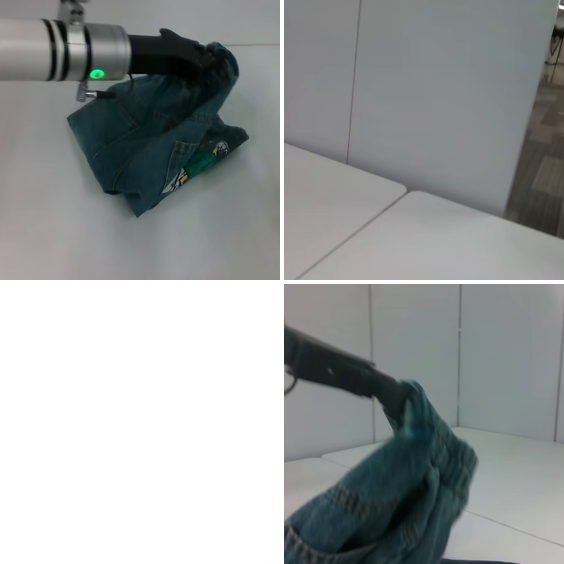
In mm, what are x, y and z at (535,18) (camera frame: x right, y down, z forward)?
(194, -212, 626)

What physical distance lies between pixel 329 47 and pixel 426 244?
48.8cm

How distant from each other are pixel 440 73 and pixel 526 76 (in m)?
0.167

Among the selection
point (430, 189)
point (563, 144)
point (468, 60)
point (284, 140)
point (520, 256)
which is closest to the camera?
point (520, 256)

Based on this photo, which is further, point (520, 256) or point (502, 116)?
point (502, 116)

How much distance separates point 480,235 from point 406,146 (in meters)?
0.257

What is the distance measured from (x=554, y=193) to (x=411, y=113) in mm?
2134

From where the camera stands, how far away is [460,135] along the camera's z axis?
0.735m

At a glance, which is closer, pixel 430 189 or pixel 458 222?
pixel 458 222

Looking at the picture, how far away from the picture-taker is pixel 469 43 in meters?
0.681

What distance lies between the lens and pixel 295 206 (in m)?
0.653

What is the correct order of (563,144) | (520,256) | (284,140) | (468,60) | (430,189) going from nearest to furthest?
1. (520,256)
2. (468,60)
3. (430,189)
4. (284,140)
5. (563,144)

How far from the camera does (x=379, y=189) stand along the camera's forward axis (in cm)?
76.0

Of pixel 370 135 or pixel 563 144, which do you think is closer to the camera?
pixel 370 135

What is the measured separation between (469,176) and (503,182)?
71 mm

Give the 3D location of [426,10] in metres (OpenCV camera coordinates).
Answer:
(0.004, -0.253, 0.698)

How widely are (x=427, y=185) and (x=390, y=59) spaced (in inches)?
11.36

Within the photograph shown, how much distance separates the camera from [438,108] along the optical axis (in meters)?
0.739

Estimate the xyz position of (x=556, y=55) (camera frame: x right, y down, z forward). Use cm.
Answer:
(232.1, -147.7, 628.2)

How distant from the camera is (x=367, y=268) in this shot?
52.2cm

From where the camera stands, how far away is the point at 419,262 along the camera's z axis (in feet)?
1.812

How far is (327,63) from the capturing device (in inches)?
32.21

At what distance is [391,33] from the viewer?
2.426 ft
